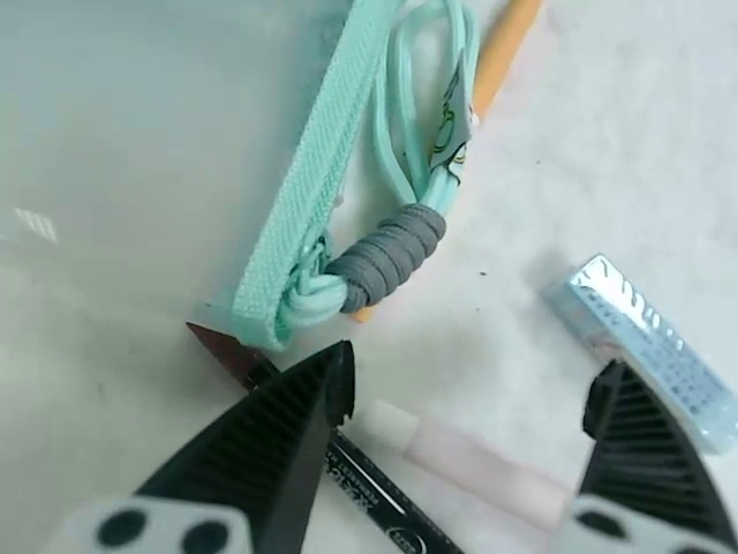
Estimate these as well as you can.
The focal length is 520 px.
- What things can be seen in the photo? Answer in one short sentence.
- There is a mint-green strap with a grey cord wrap, an orange stick-like object, a black marker, a pale pink stick-like object and a small light-blue packaged item on a pale surface.
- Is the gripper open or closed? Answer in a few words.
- It is open.
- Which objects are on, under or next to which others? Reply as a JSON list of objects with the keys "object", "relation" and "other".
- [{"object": "mint-green strap", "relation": "on", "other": "orange stick-like object"}, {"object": "black marker", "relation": "next to", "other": "pale pink stick-like object"}, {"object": "light-blue packaged item", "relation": "on", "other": "pale surface"}]
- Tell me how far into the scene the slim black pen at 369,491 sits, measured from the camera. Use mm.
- 136 millimeters.
